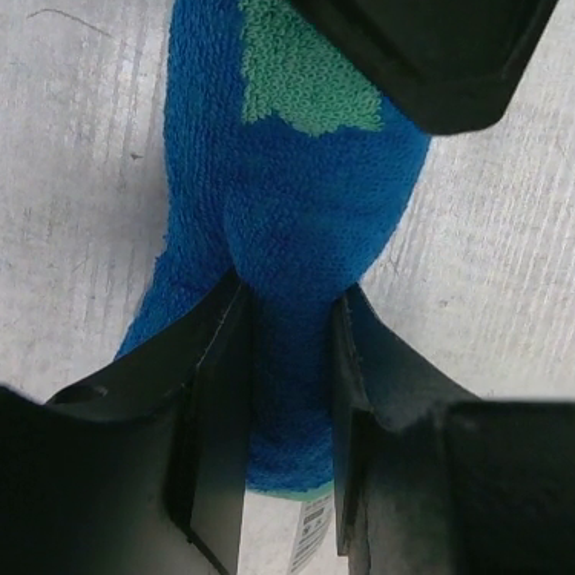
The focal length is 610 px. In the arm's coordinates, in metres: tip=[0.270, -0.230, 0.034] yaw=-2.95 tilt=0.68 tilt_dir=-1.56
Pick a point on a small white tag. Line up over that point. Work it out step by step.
Small white tag: at (307, 532)
Spot straight below the gripper: (292, 283)
Offset right in the picture ~ 0.007 m
Offset up in the picture ~ -0.095 m
Picture right, in the arm's axes = (cos(yaw), sin(yaw)) = (cos(-2.95), sin(-2.95)) = (-0.982, -0.190)
Picture up, in the arm's axes = (-sin(yaw), cos(yaw)) = (0.190, -0.982)
Move = offset right * picture right + offset up * picture up = 0.007 * (-0.982, -0.190) + (-0.095) * (0.190, -0.982) = (-0.025, 0.092) m
Target = tip + move = (0.270, -0.230) + (-0.025, 0.092) = (0.245, -0.138) m
Length of the move = sqrt((-0.025)**2 + 0.092**2) = 0.095 m
Lined up to begin with (within 0.02 m)? 0.095 >= 0.02, so no
